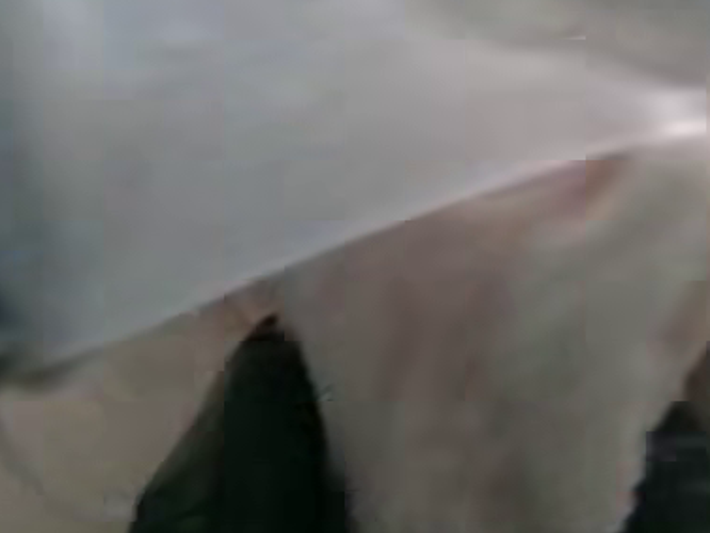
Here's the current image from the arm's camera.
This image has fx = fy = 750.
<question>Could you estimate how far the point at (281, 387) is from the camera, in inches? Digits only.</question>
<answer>2.5</answer>
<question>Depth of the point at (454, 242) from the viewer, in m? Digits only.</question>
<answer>0.061</answer>
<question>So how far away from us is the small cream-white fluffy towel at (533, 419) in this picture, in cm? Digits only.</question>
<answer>5.8</answer>
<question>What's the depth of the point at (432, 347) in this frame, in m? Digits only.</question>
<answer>0.060</answer>
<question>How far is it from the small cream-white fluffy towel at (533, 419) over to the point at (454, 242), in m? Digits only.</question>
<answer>0.015</answer>
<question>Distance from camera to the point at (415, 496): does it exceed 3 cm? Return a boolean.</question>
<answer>True</answer>
